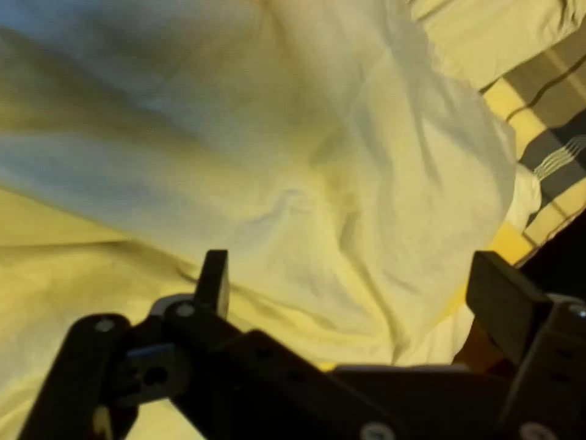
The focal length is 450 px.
Of the two, point (516, 94) and point (22, 355), which one is farther back?
point (516, 94)
Pick the farther one: point (29, 354) or point (199, 326).
point (29, 354)
Need to know how much deeper point (129, 352) is than point (331, 412).
approx. 31 mm
Range to point (377, 387)?
approx. 92 mm
Point (129, 352) and point (29, 354): distance?
approx. 268 mm
